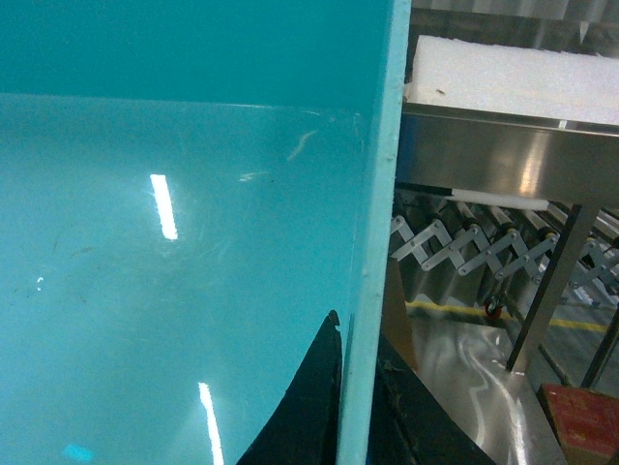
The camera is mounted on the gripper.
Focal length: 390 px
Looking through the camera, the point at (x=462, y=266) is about 118.2 cm away.
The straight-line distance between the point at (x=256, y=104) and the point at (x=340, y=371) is 15.0 cm.
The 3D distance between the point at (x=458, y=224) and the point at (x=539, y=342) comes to 40.0 cm.
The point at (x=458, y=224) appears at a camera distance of 118.4 cm.
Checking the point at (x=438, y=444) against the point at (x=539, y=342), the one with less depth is the point at (x=438, y=444).
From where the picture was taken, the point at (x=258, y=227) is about 17.2 cm away.
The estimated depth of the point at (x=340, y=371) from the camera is 7.7 cm.
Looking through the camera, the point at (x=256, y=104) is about 18.9 cm away.
